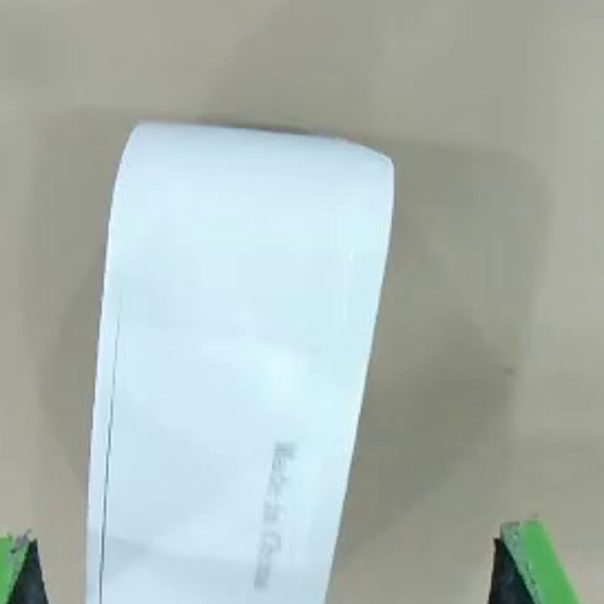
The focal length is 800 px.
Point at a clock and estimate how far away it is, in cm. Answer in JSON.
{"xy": [231, 434], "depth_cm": 13.4}
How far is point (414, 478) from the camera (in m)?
0.216
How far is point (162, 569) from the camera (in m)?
0.142
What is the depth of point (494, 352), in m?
0.206
